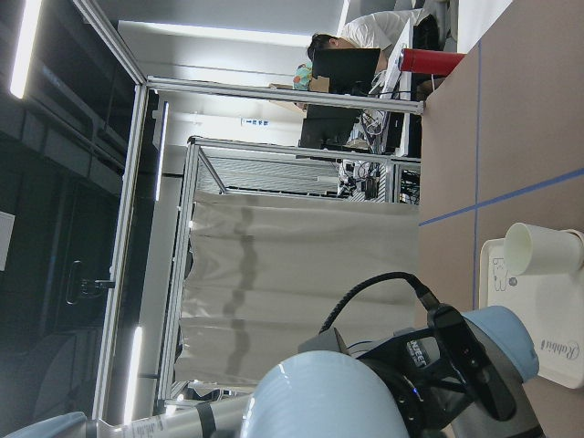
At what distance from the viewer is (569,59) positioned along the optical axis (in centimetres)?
65.6

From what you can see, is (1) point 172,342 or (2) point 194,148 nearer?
(1) point 172,342

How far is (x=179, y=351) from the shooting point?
6.195 ft

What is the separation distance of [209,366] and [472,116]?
4.849 ft

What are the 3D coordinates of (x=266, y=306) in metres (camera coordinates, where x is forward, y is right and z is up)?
(1.878, -0.116, -0.394)

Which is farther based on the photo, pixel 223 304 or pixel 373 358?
pixel 223 304

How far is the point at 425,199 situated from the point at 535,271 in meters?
0.714

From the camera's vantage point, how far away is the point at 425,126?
1.347 m

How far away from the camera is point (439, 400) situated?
0.341m

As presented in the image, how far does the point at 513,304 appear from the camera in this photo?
0.756 meters

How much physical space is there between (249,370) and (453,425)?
1.589 meters

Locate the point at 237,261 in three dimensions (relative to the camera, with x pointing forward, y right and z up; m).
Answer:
(1.904, -0.250, -0.198)

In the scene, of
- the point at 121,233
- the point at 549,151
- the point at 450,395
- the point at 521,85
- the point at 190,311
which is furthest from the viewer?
the point at 190,311

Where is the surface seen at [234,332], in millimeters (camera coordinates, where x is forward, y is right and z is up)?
(1866, -261, -509)

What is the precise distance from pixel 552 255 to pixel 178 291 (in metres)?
1.571

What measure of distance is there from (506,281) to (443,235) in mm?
341

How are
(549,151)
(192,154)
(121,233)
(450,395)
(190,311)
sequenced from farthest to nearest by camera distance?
(192,154)
(190,311)
(121,233)
(549,151)
(450,395)

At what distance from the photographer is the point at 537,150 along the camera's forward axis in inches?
28.70

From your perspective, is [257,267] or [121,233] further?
[257,267]

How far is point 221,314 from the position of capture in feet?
6.073

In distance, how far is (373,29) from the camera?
100.53 inches

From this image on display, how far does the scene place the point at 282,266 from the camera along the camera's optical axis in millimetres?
1900

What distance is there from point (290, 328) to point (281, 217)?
19.36 inches
